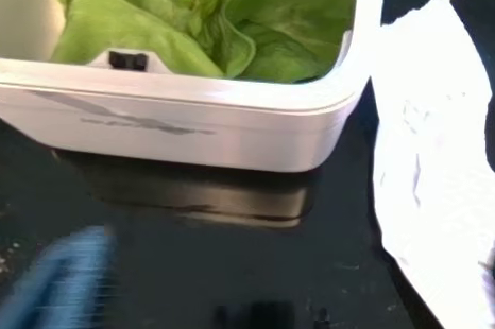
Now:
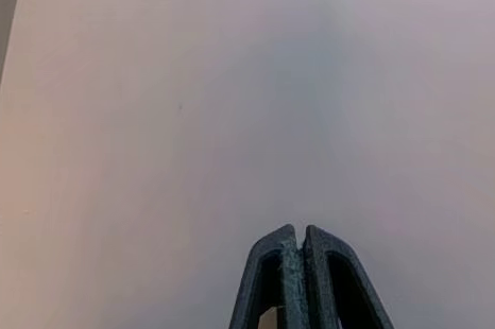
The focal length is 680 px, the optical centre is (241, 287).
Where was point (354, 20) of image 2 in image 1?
out of view
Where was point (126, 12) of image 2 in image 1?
out of view
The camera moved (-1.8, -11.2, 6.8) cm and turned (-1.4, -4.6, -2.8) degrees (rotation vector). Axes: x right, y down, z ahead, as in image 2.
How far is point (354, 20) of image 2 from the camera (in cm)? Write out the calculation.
Match in image 1: out of view, so can't triangulate
Depth ≈ 12.0 cm
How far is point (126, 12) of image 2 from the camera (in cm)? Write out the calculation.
Match in image 1: out of view, so can't triangulate
Depth ≈ 12.1 cm
